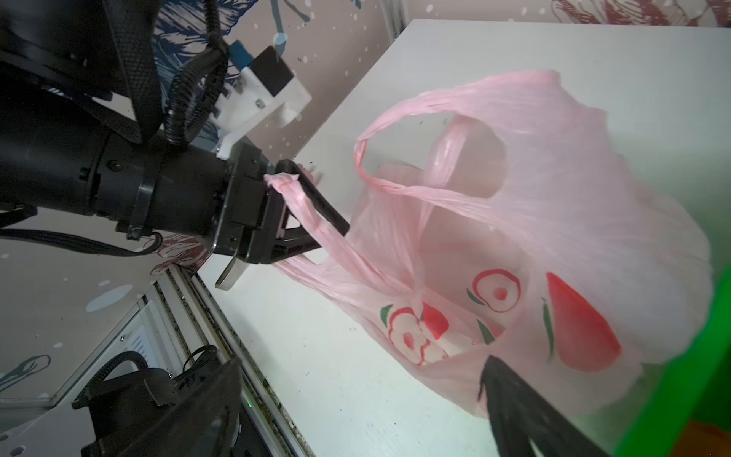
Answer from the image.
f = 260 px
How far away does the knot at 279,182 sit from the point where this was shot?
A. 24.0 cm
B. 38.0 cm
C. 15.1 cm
C. 15.1 cm
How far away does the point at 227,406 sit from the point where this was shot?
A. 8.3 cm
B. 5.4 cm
A. 8.3 cm
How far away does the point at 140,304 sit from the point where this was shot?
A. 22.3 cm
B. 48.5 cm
B. 48.5 cm
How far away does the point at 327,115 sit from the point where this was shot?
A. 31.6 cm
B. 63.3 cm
B. 63.3 cm
